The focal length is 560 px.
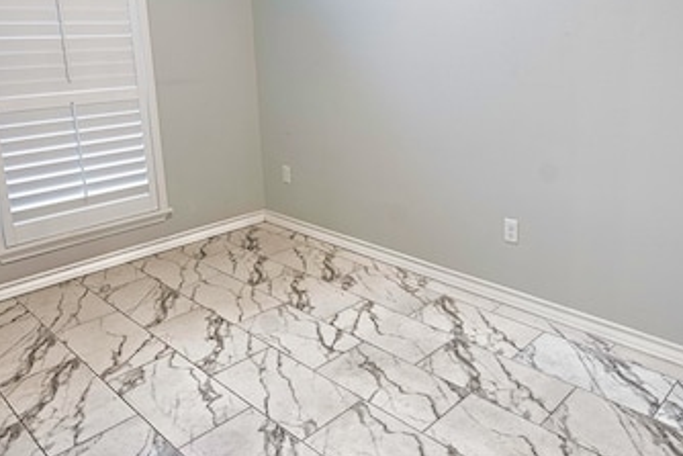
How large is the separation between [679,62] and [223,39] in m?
2.73

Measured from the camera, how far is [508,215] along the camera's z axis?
105 inches

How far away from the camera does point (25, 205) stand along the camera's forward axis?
10.4 feet

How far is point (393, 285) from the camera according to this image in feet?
10.1

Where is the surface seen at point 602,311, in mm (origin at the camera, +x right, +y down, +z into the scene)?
(1175, 370, 2443)

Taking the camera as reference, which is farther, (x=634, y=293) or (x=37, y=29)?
(x=37, y=29)

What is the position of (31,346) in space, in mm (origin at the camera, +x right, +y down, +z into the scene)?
(-1314, 484, 2748)

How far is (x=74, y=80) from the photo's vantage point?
3.11 m

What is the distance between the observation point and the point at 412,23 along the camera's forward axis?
276 cm

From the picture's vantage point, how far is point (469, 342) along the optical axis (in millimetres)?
2502

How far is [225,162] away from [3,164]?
1.24 m

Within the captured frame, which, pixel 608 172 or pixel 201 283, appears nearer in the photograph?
pixel 608 172

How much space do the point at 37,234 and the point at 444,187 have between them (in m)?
2.17

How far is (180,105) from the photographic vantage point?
3.56m

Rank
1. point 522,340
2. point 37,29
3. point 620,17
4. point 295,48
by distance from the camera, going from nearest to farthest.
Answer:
point 620,17 < point 522,340 < point 37,29 < point 295,48

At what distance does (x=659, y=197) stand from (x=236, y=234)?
8.80ft

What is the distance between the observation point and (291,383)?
2333 millimetres

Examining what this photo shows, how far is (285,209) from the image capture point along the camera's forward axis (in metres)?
3.99

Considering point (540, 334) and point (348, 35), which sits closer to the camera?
point (540, 334)

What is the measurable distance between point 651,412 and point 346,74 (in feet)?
7.39

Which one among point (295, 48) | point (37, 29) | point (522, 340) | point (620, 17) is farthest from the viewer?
point (295, 48)

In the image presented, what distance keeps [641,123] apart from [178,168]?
271cm

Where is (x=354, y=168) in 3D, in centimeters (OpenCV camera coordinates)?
(10, -37, 336)
